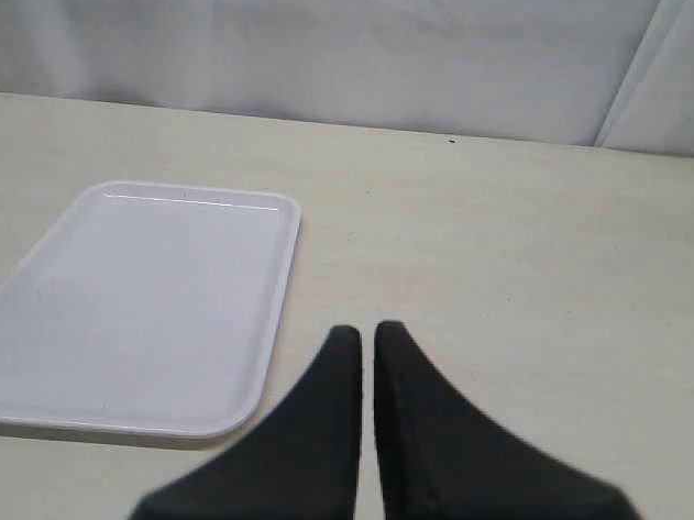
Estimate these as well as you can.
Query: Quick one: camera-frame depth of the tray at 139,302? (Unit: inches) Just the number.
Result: 16.1
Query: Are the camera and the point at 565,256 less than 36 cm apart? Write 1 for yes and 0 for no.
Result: 0
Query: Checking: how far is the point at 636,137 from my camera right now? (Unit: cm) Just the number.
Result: 66.9
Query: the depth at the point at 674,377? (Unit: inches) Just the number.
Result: 15.3
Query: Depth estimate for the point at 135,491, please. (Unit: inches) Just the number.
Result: 11.7
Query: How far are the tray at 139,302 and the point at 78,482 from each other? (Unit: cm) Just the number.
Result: 14.0
